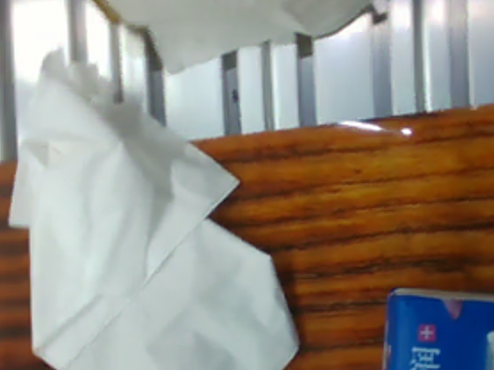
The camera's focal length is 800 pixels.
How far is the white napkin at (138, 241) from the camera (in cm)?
41.5
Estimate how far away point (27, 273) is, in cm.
42.2
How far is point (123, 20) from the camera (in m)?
0.396
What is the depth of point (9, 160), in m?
0.424
